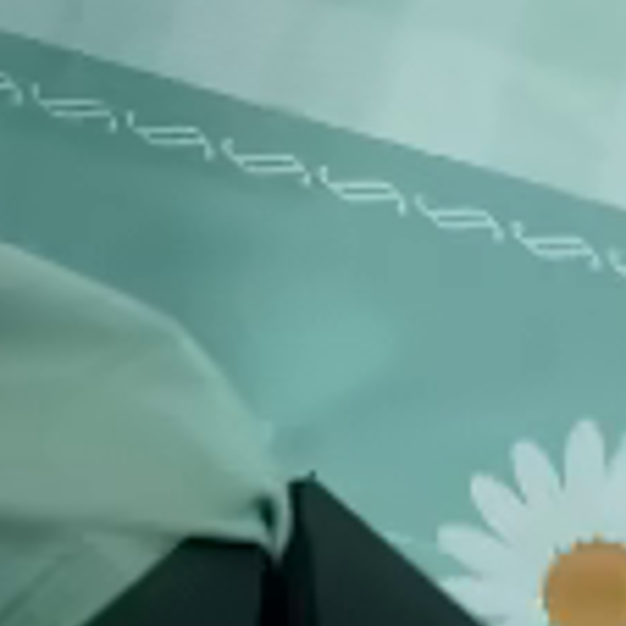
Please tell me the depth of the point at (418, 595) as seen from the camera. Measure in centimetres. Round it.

It's roughly 15 cm from the lens.

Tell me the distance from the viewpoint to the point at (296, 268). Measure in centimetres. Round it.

Roughly 46 cm.

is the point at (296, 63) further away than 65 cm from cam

Nope.

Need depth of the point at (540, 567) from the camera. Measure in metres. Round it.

Roughly 0.47 m from the viewpoint.

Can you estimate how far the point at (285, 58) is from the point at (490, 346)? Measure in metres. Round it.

My estimate is 0.13 m.

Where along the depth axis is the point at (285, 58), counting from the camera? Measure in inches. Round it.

I'd say 18 in.

